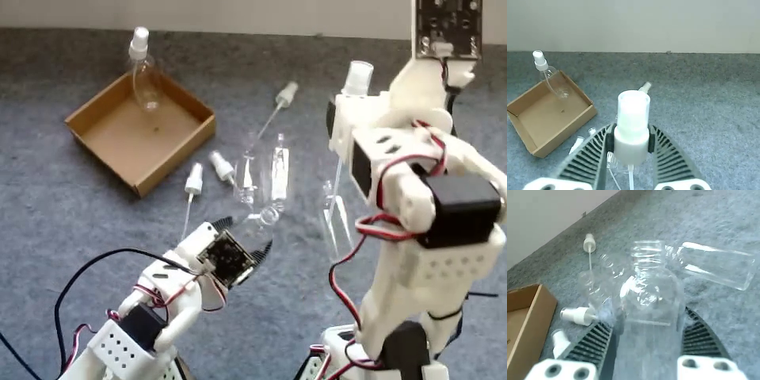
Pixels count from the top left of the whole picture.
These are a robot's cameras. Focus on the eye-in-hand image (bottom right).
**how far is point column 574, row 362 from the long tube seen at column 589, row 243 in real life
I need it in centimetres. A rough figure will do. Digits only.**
28

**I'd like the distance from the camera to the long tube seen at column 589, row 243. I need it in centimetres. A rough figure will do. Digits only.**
33

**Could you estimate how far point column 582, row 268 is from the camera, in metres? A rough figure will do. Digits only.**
0.32

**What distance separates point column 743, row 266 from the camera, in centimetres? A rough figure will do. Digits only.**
22

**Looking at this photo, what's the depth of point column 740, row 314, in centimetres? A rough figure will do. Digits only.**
19

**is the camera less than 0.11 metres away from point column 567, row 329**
No.

